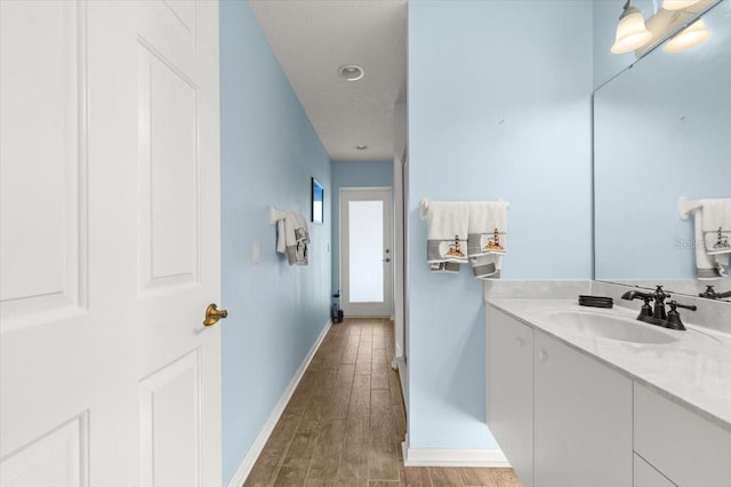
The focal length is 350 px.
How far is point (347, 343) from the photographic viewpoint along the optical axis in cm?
400

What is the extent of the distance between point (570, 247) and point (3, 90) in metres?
2.07

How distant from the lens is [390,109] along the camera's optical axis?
3260 millimetres

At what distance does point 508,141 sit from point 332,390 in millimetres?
2141

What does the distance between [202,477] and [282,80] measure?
238cm

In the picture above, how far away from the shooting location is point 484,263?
1.75 meters

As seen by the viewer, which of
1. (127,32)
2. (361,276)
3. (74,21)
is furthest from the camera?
(361,276)

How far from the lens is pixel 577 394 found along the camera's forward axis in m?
1.00

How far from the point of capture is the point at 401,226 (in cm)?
344

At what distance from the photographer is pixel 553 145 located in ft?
5.94

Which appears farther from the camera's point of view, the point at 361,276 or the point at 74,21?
the point at 361,276

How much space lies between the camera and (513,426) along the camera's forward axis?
4.72ft

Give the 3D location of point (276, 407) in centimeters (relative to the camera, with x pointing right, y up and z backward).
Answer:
(-57, -106, -225)

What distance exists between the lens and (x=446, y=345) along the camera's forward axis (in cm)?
183

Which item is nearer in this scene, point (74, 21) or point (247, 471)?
point (74, 21)

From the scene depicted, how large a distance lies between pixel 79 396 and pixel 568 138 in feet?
6.94

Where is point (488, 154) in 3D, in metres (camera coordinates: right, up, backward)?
(0.64, 0.46, -1.81)

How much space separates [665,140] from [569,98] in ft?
1.81

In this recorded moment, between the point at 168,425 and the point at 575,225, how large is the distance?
6.30 feet

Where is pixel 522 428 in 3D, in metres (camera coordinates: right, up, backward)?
(0.61, -0.72, -1.35)

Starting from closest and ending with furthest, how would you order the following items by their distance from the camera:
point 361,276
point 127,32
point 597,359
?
1. point 127,32
2. point 597,359
3. point 361,276

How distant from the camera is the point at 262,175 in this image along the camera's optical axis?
2.02 metres
